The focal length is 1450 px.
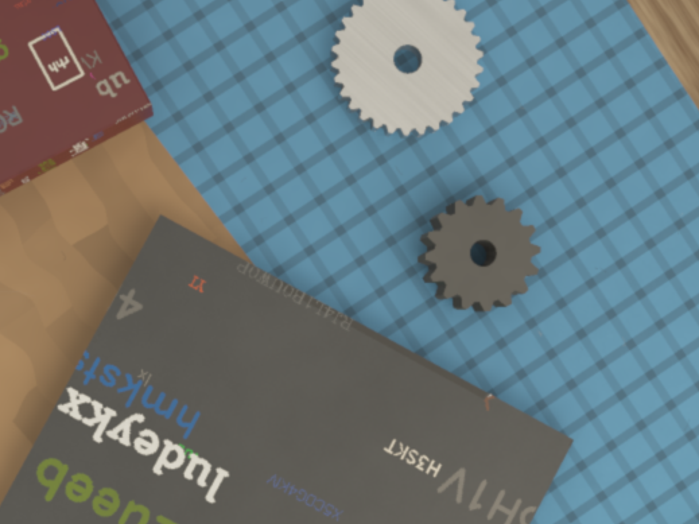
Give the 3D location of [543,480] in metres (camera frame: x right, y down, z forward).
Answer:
(0.070, 0.079, 0.527)

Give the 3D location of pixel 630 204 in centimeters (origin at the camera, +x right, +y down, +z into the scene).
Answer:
(10.6, -2.2, 55.0)

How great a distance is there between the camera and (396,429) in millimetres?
522

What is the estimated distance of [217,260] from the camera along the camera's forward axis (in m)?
0.52

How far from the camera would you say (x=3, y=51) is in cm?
49.8

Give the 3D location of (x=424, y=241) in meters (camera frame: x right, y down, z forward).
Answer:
(0.028, -0.007, 0.534)

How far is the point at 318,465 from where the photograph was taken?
0.52 metres

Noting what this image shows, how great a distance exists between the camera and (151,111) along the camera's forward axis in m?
0.52

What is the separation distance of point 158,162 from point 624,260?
0.18 metres

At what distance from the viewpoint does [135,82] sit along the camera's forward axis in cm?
50.3

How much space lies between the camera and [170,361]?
1.686 feet

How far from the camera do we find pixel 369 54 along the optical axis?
532mm

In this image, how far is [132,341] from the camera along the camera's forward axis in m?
0.51

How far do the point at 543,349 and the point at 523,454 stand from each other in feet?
0.14
